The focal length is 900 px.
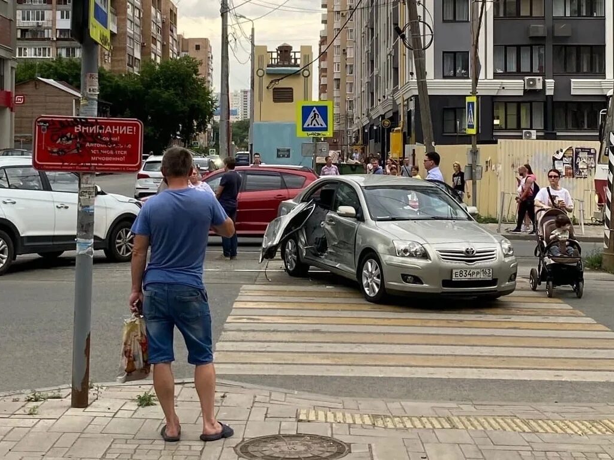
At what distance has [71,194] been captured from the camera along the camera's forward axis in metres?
14.3

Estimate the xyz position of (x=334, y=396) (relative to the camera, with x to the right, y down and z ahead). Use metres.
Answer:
(0.21, 1.31, 7.04)

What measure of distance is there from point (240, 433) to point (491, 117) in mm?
40992

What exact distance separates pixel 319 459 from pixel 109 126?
8.48 ft

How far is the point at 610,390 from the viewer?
292 inches

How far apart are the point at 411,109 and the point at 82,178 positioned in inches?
1665

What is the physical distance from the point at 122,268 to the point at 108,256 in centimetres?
83

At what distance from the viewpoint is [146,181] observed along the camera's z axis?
31.3 m

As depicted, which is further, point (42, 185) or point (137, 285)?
point (42, 185)

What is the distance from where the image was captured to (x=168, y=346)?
18.1 feet

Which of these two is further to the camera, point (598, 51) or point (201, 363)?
point (598, 51)

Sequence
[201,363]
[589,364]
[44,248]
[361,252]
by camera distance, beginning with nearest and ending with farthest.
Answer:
[201,363] → [589,364] → [361,252] → [44,248]

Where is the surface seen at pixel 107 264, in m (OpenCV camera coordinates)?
(-3.35, 0.58, 15.04)

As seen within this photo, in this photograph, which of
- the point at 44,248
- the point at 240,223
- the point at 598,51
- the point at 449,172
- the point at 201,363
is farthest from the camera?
the point at 598,51

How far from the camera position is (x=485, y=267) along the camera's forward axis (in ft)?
35.6

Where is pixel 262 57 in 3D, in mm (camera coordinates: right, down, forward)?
(-3188, -12361, 64420)

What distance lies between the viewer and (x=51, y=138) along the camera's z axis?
5963mm

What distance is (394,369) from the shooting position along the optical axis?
7.93 meters

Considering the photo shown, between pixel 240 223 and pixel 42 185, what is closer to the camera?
pixel 42 185

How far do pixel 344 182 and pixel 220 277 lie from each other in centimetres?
244

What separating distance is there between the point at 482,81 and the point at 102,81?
42.3 meters

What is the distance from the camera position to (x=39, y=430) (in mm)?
5619

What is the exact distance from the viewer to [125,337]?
18.3 feet
